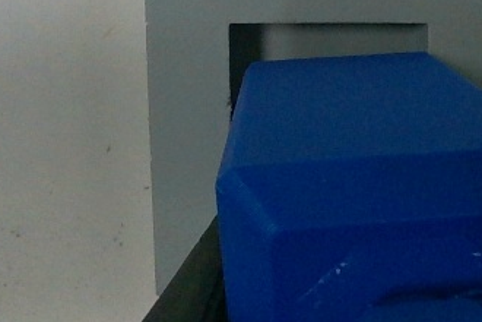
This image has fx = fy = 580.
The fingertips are 13 centimetres off the table.
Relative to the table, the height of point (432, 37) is 8 centimetres.
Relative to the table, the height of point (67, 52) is 0 centimetres.
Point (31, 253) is 0 centimetres above the table.
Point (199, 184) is 8 centimetres above the table.
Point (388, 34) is 7 centimetres above the table.
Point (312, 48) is 7 centimetres above the table.
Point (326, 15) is 8 centimetres above the table.
